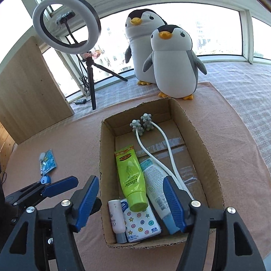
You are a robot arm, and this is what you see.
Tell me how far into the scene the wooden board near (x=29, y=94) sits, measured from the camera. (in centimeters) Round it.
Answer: 41 centimeters or so.
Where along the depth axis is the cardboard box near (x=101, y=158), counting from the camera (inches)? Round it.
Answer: It's about 9 inches away.
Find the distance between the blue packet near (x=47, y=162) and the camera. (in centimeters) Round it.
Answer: Close to 35 centimeters.
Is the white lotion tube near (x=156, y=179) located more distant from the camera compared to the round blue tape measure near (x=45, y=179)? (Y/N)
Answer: N
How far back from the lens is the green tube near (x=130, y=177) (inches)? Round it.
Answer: Estimated at 8 inches.
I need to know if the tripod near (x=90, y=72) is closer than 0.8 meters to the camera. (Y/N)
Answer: Y
